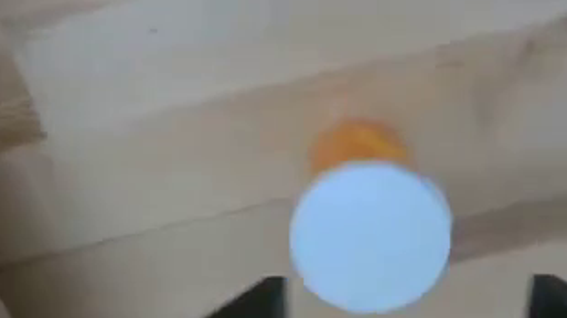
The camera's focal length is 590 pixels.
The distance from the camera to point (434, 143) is 22.0 centimetres.
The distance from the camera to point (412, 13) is 20.7 centimetres.
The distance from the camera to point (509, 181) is 22.2 centimetres.
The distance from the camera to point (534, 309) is 9.8 centimetres.
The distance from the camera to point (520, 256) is 23.2 centimetres.
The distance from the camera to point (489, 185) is 22.3 centimetres.
